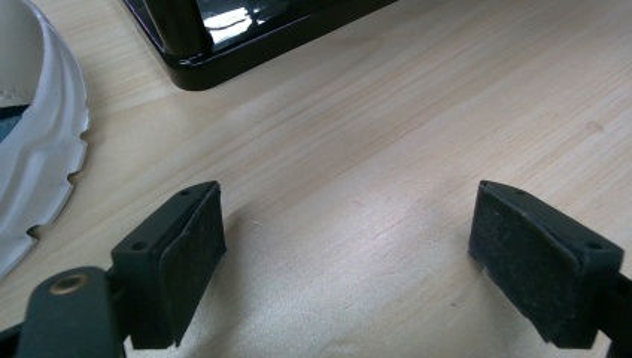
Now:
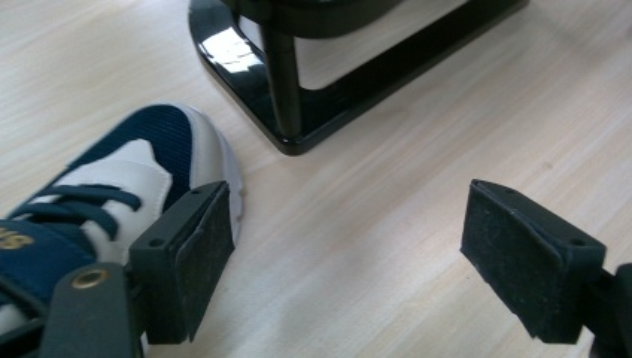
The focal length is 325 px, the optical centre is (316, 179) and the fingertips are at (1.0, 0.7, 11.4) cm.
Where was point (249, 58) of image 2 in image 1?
out of view
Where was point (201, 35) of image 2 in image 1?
out of view
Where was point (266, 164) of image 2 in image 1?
[147, 101]
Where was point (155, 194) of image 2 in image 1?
out of view
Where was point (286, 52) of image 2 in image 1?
out of view
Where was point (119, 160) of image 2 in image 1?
out of view
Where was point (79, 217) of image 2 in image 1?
out of view
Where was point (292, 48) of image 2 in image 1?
out of view
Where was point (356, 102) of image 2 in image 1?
[301, 17]
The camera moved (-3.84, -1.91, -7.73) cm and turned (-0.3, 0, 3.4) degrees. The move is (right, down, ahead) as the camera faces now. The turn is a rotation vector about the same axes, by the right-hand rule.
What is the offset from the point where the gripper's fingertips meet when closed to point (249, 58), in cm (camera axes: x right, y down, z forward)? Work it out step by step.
Match in image 1: out of view, so can't triangulate
Depth by eye ≈ 23.9 cm
Right of the camera = (x - centre x) · depth / focal length = (249 - 316) · 23.9 / 325 = -4.9 cm
Down from the camera = (y - centre y) · depth / focal length = (58 - 179) · 23.9 / 325 = -8.9 cm
Offset = (right, down, depth) - fingertips = (-4.9, -8.9, 23.9) - (1.0, 0.7, 11.4) = (-5.9, -9.6, 12.5) cm
If I closed now, would that point be between the fingertips? no
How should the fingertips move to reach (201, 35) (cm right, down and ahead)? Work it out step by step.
Match in image 1: out of view, so can't triangulate
Depth by eye ≈ 25.2 cm
Right of the camera ≈ -9.0 cm
Down from the camera ≈ -11.3 cm
Offset = (right, down, depth) - fingertips = (-9.0, -11.3, 25.2) - (1.0, 0.7, 11.4) = (-10.0, -12.0, 13.8) cm
If I closed now, would that point be between the fingertips? no
